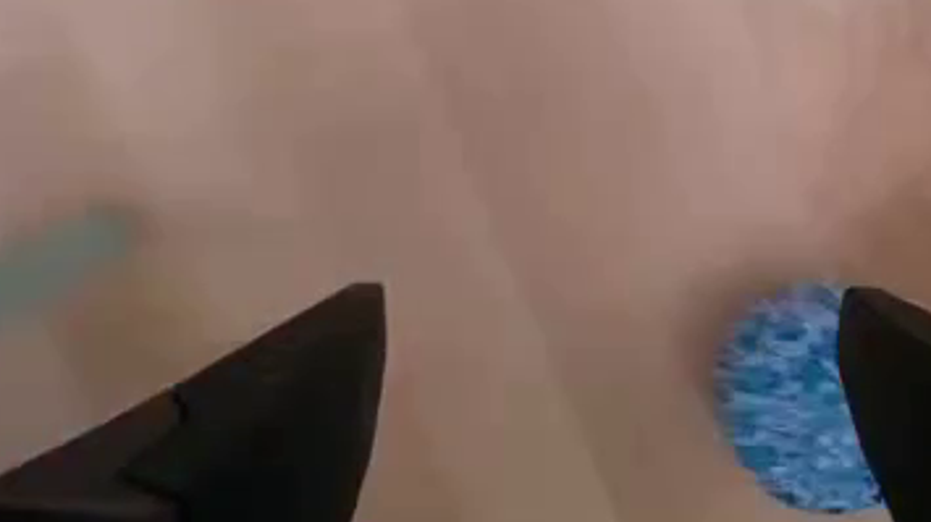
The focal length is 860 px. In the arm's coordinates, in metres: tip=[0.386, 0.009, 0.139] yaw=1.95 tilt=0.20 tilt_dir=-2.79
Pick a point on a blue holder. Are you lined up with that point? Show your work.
Blue holder: pixel (795, 400)
Going straight down, the gripper lands at: (575, 162)
Gap right in the image ≈ 0.059 m
Gap up in the image ≈ -0.060 m
Image right, in the arm's axes = (cos(yaw), sin(yaw)) = (cos(1.95), sin(1.95)) = (-0.370, 0.929)
Image up, in the arm's axes = (-sin(yaw), cos(yaw)) = (-0.929, -0.370)
Move = gap right × image right + gap up × image up = 0.059 × (-0.370, 0.929) + (-0.060) × (-0.929, -0.370) = (0.034, 0.077) m
New position = tip + move = (0.386, 0.009) + (0.034, 0.077) = (0.420, 0.086) m
Length of the move = √(0.034² + 0.077²) = 0.084 m
Lined up (within 0.02 m)? 0.084 ≥ 0.02, so no
